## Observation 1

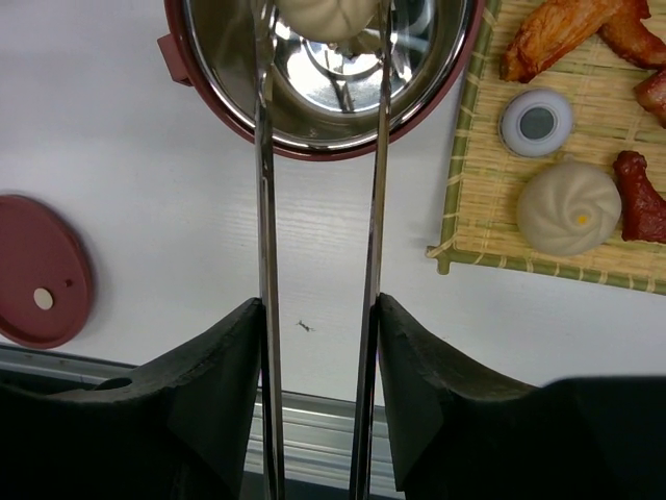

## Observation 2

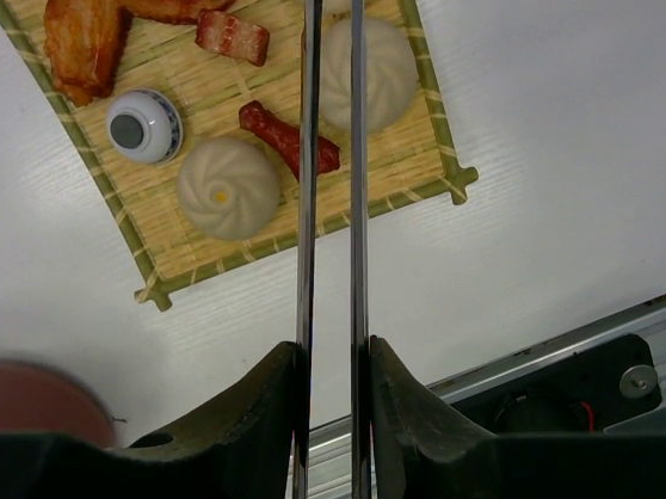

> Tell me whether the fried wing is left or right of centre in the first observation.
Right
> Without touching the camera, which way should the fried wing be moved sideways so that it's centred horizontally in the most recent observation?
Right
